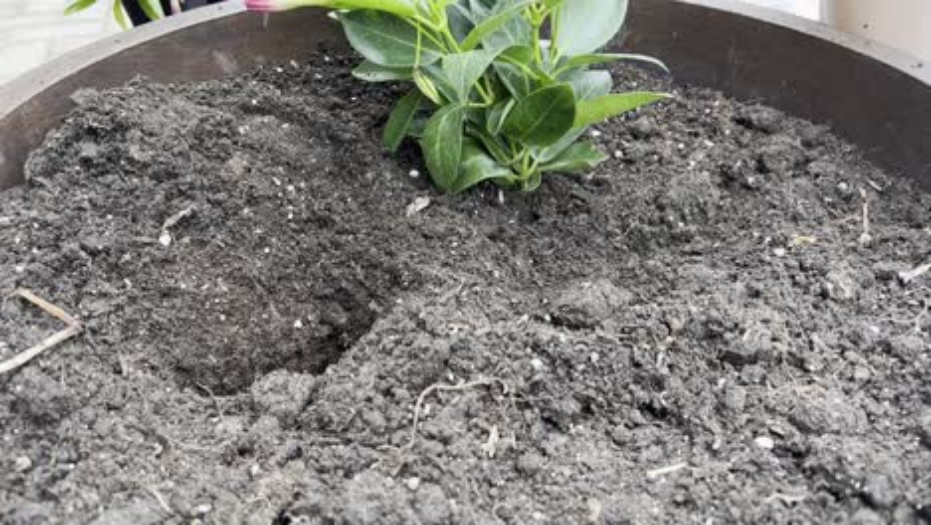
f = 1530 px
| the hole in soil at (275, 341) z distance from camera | 810 millimeters. |
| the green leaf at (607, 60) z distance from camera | 811 millimeters. |
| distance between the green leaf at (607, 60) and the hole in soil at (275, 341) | 231 millimeters. |
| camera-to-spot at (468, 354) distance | 734 millimeters. |
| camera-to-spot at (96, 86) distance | 870 millimeters. |
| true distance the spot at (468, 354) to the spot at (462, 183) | 128 millimeters. |
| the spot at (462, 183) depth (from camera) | 827 millimeters. |
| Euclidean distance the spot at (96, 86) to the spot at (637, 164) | 312 millimeters. |
